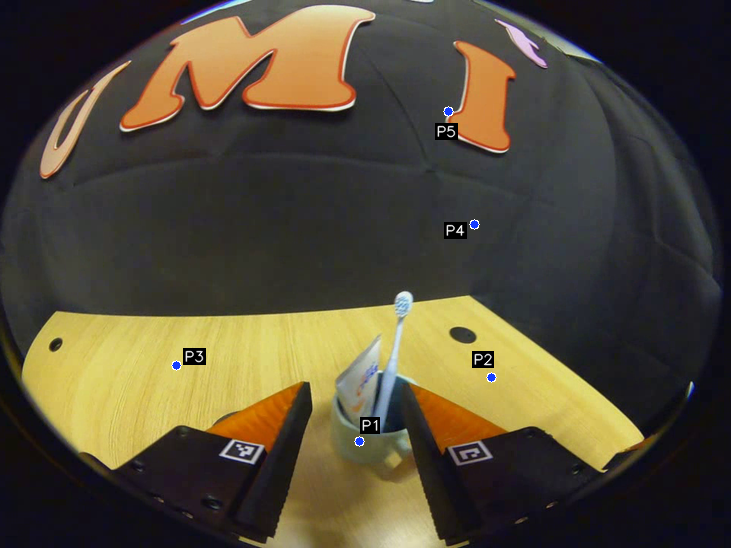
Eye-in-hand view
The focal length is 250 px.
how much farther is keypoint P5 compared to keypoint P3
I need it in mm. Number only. 45
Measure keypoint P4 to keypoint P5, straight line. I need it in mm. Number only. 273
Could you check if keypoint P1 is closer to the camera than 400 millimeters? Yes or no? Yes.
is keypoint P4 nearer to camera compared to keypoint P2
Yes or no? No.
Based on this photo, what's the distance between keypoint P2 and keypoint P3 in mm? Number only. 535
